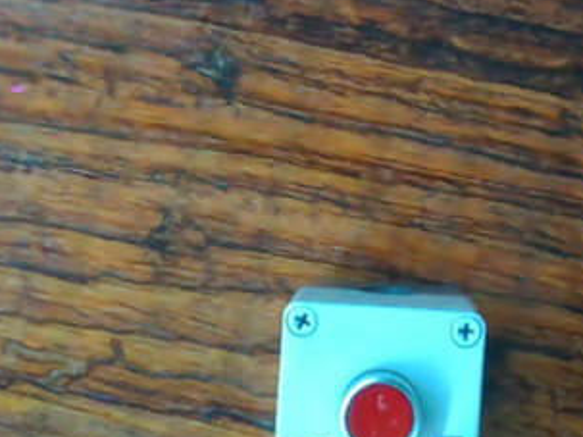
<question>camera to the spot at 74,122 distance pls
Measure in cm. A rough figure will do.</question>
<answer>Its depth is about 41 cm.</answer>
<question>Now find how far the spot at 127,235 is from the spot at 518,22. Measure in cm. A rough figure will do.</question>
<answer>About 20 cm.</answer>
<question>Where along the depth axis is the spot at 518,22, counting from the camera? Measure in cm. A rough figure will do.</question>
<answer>38 cm.</answer>
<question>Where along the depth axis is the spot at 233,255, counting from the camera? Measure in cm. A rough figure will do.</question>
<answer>It's roughly 40 cm from the lens.</answer>
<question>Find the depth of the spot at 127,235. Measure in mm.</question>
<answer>The depth is 407 mm.</answer>
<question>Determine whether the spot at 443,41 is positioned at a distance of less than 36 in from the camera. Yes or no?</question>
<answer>Yes</answer>
